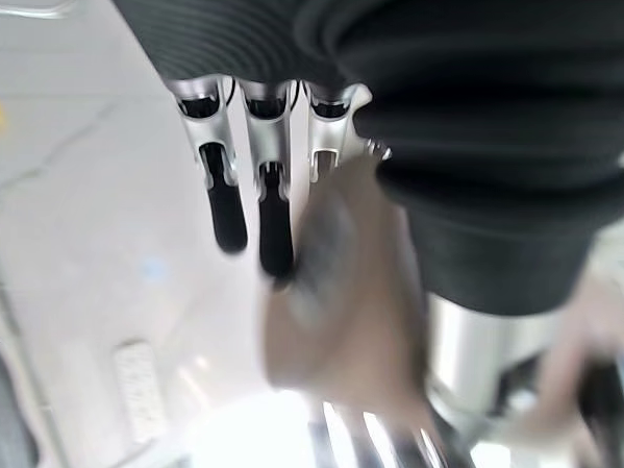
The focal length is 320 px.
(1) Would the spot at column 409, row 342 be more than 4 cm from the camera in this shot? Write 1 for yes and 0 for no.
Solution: 1
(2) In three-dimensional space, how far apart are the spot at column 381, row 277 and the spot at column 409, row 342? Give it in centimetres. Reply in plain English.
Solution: 1.7 cm
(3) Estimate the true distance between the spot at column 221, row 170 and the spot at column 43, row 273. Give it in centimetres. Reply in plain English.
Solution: I'd say 74.0 cm.
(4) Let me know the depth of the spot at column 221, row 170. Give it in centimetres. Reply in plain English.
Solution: 13.9 cm.
